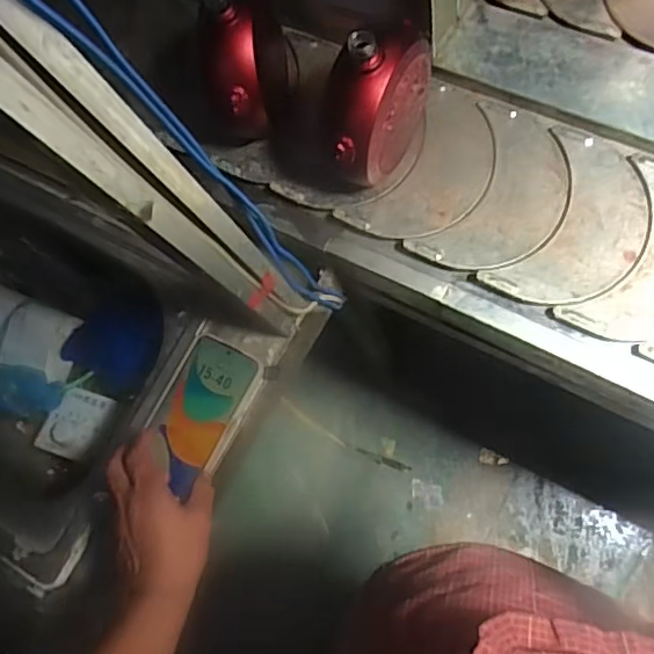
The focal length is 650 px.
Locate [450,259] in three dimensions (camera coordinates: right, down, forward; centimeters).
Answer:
(11.6, -6.4, 60.8)

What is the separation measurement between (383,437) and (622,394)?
0.743 metres

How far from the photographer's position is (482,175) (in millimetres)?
631

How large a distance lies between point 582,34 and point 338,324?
71.2cm

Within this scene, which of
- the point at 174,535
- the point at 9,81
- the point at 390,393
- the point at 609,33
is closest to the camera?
the point at 9,81

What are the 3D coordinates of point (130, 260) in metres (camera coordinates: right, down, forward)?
(-0.220, -0.075, 0.724)

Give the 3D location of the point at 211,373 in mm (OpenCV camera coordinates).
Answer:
(-116, 47, 649)

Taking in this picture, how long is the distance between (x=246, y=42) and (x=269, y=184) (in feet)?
0.460

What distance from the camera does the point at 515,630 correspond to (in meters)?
0.409

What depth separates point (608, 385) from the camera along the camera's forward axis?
570 millimetres

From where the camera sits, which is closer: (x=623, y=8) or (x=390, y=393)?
(x=623, y=8)

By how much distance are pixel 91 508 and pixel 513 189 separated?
520 millimetres

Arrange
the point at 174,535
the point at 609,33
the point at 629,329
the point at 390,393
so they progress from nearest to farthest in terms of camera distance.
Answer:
1. the point at 174,535
2. the point at 629,329
3. the point at 609,33
4. the point at 390,393

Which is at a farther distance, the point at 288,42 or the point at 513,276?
the point at 288,42

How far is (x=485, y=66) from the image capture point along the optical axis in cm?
63.9

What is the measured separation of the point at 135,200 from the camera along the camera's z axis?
1.118 ft

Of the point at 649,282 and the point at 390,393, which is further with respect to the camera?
the point at 390,393

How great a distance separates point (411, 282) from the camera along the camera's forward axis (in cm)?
61.0

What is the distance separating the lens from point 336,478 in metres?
1.265

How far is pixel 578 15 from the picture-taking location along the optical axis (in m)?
0.649

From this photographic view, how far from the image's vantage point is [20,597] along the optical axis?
62.4 cm

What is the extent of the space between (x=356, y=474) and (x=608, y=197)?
0.796 meters

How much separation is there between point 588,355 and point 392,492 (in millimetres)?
730
